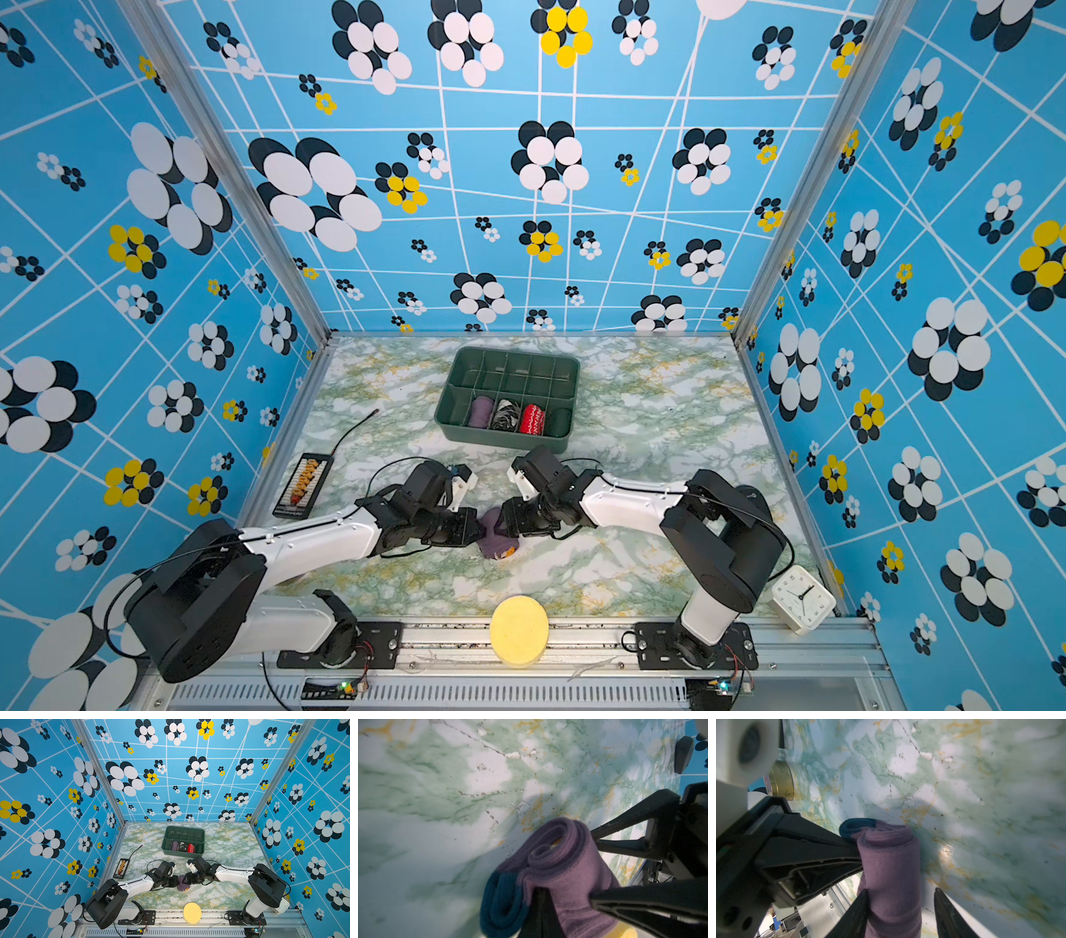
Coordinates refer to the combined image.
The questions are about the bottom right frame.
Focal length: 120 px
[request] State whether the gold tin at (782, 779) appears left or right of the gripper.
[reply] Confirmed: left.
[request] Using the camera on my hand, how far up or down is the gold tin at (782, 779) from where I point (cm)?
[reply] Around 4.8 cm up, I think.
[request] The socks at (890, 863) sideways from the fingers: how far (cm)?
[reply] Estimate: 0.5 cm to the left.
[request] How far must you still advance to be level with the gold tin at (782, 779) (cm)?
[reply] Approx. 24.9 cm.
